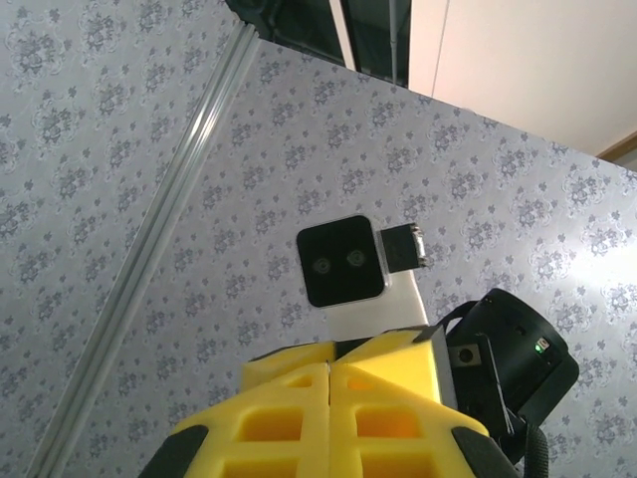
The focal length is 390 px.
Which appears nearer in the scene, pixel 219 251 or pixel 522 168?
pixel 522 168

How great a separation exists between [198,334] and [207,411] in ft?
2.296

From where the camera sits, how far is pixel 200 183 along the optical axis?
2.437 feet

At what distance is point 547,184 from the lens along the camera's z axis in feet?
2.056

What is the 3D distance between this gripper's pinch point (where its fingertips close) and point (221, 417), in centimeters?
3.3

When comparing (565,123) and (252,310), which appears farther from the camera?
(565,123)

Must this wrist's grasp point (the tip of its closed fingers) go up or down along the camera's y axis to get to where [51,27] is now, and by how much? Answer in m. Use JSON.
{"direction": "up", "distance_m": 0.275}

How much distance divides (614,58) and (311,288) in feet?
8.030

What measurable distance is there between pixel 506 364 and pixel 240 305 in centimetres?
55.0

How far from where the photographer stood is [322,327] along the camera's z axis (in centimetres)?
68.0

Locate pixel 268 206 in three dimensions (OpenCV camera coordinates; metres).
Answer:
(-0.101, -0.060, 0.715)

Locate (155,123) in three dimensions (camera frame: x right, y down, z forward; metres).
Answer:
(-0.279, -0.192, 0.646)

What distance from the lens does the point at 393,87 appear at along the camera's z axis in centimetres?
68.5

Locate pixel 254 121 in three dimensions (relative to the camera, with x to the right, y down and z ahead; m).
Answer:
(-0.130, -0.221, 0.732)

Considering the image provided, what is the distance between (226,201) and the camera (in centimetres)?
73.0

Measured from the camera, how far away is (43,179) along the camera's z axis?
50.3cm

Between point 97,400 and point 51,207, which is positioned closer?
point 51,207

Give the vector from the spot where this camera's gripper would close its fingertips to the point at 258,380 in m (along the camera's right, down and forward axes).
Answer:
(-0.021, 0.007, 0.024)

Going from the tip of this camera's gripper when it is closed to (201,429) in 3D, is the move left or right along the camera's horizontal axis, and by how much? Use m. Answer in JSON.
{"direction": "left", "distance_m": 0.021}

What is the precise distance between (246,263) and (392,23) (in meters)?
2.769

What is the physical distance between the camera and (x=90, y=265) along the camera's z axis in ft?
2.110

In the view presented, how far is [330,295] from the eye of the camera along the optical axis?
0.195 metres

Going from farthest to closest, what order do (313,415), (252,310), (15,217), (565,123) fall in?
(565,123), (252,310), (15,217), (313,415)

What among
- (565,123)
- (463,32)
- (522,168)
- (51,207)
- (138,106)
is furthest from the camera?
(565,123)

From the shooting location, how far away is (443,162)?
66.0cm

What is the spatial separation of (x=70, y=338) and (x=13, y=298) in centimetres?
16.3

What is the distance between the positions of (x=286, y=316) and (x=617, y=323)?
528 mm
